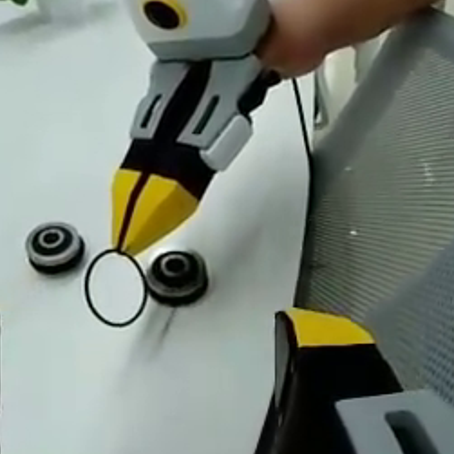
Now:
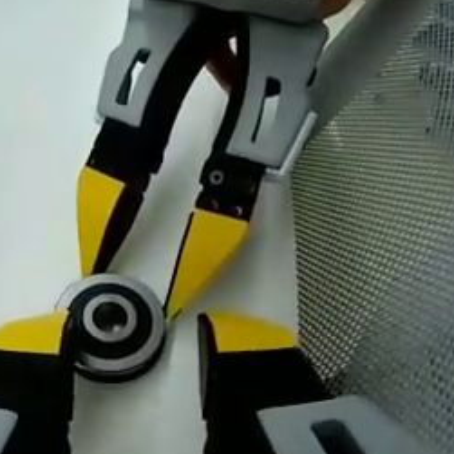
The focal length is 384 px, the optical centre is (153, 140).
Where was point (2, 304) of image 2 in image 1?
[115, 266]
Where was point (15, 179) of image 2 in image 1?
hidden
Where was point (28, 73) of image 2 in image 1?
hidden
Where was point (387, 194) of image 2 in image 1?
[372, 206]
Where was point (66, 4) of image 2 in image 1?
hidden
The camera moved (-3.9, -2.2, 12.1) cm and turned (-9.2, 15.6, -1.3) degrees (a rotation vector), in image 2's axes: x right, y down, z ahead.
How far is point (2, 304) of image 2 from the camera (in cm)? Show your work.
In image 1: (115, 266)
Lens distortion: too large to triangulate
Depth ≈ 14.2 cm
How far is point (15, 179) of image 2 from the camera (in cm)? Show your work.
In image 1: hidden, so can't triangulate
Depth ≈ 19.4 cm
